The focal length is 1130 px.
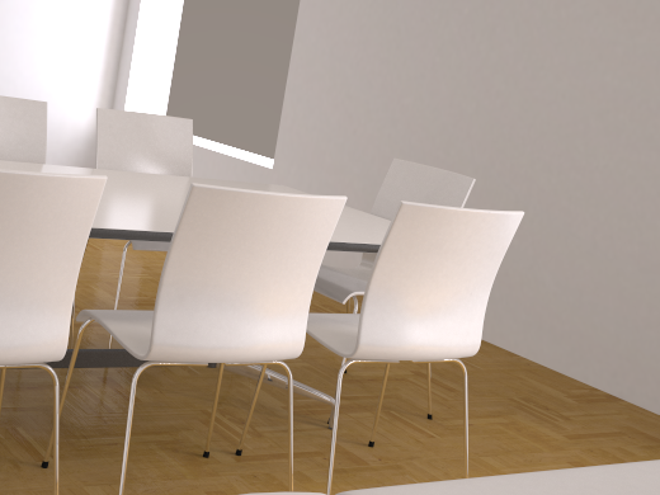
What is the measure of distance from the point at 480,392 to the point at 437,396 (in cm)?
27

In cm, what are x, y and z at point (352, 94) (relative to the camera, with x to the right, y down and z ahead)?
(14, -93, 687)

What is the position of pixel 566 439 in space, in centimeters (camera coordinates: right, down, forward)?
(89, 72, 447)

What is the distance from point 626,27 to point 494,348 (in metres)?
1.69

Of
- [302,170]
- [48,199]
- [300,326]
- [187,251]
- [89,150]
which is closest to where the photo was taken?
[48,199]

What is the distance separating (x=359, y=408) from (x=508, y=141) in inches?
79.9

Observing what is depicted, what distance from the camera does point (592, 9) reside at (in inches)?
214

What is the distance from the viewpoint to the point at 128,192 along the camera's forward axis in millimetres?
3821

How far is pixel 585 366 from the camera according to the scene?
5414mm

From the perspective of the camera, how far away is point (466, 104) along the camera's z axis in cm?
608

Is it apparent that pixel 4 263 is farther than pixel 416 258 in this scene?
No

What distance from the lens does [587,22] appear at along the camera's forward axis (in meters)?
5.45

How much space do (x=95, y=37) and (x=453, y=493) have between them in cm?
858

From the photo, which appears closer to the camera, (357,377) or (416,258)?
(416,258)

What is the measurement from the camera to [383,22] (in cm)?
665

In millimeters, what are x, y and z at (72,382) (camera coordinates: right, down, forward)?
(-919, 484, 4013)

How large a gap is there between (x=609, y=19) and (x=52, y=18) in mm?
5167

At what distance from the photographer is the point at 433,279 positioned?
328cm

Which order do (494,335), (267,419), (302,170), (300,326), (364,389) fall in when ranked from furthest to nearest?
1. (302,170)
2. (494,335)
3. (364,389)
4. (267,419)
5. (300,326)

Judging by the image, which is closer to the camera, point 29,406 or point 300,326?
point 300,326

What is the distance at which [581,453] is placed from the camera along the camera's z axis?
4.33 meters

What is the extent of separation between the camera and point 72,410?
373 cm

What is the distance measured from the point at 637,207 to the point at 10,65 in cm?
554
